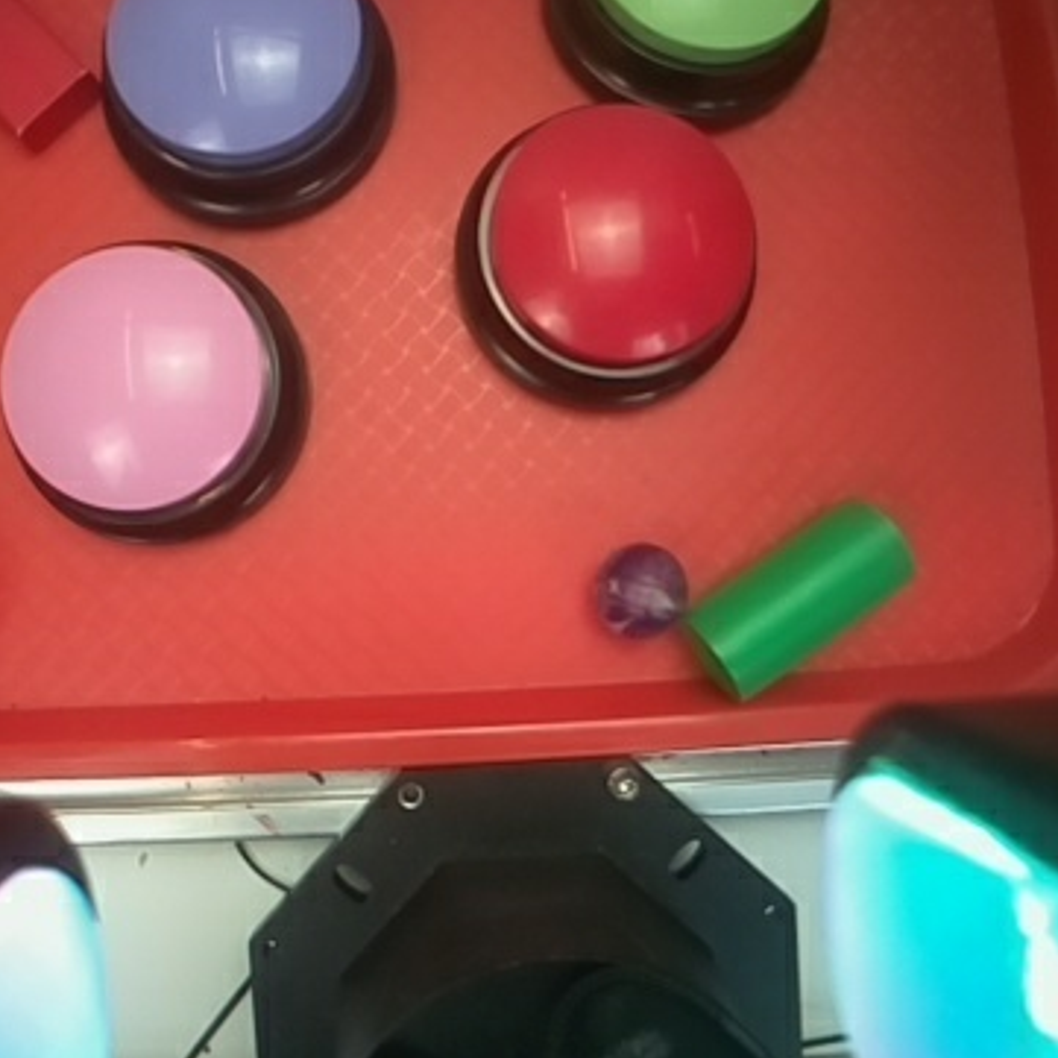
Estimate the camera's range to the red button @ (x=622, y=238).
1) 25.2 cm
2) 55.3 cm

1) 25.2 cm

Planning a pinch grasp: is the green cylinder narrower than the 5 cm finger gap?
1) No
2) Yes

2) Yes

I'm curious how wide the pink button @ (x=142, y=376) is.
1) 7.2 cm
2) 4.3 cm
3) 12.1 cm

1) 7.2 cm

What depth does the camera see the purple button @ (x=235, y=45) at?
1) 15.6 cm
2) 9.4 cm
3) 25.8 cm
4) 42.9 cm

3) 25.8 cm

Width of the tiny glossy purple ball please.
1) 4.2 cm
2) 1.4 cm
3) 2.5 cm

3) 2.5 cm

